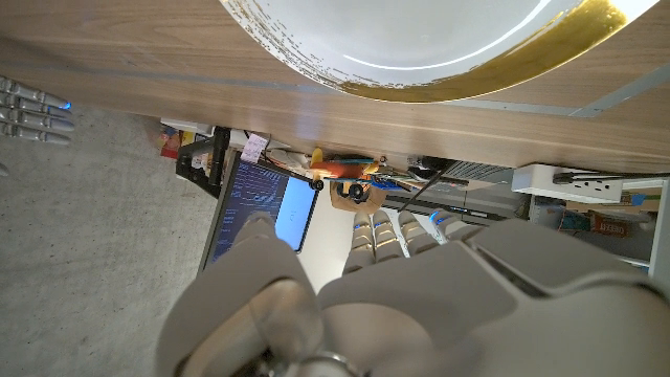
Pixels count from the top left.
Seen from the camera, the spot at column 205, row 125 lies further off than the spot at column 447, row 61 by about 51.4 centimetres.
Between the spot at column 247, row 29 and the spot at column 192, row 194, the one closer to the camera is the spot at column 247, row 29.
The distance from the camera to the spot at column 473, row 25 is 16.6 centimetres.
A string stretched from the spot at column 473, row 25 to the spot at column 205, row 125 would measure 75.2 centimetres.
The spot at column 139, row 282 is at a depth of 109.3 centimetres.
The z-distance from the camera to the spot at column 148, row 167 is 102.6 centimetres.
